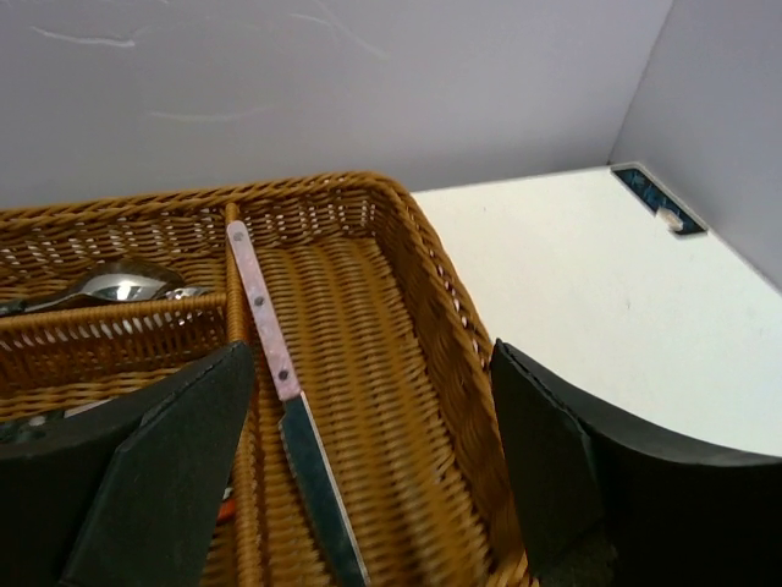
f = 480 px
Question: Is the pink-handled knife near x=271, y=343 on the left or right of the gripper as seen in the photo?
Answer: left

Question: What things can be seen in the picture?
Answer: Wicker tray, knife, metal utensils, white surface, gripper fingers

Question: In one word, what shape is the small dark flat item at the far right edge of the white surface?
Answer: Rectangular

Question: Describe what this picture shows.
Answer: Two dark gripper fingers are held over a brown woven tray with compartments, where a knife with a pale pink handle lies in one section and shiny metal utensils lie in another.

